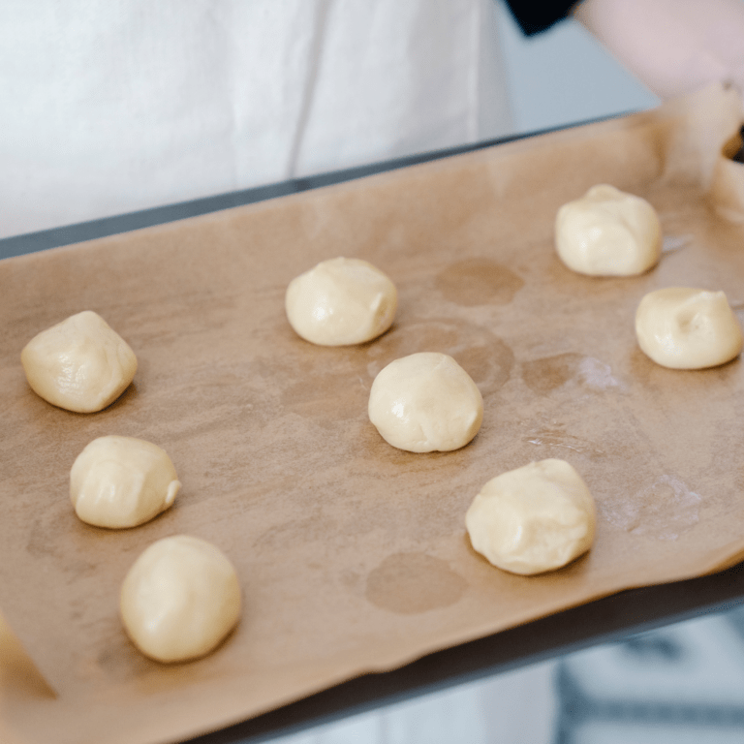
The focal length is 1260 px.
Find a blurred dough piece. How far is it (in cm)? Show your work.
Location: (533, 517)
Edge pixels: (470, 537), (593, 500)
Apparent size = sqrt((593 - 470)^2 + (537 - 500)^2) = 128 px
True size ≈ 6.1 cm
Distance from the camera = focal length * true size / apparent size = 1260 * 6.1 / 128 = 60.0 cm
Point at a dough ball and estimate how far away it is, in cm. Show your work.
Location: (179, 599)
Edge pixels: (150, 657), (208, 542)
Apparent size = sqrt((208 - 150)^2 + (657 - 542)^2) = 129 px
True size ≈ 5.7 cm
Distance from the camera = focal length * true size / apparent size = 1260 * 5.7 / 129 = 55.7 cm
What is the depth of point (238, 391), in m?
0.710
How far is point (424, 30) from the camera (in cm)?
81.0
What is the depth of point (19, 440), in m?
0.675
